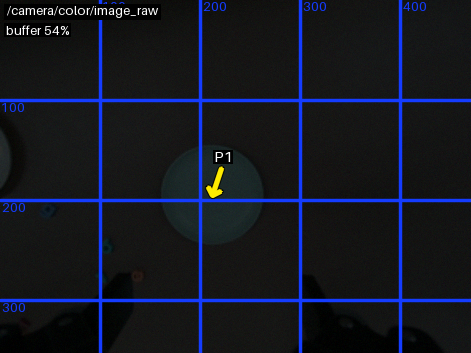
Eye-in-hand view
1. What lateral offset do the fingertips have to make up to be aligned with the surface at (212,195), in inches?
1.4in left, more or less.
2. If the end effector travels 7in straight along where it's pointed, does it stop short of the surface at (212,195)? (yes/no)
Yes.
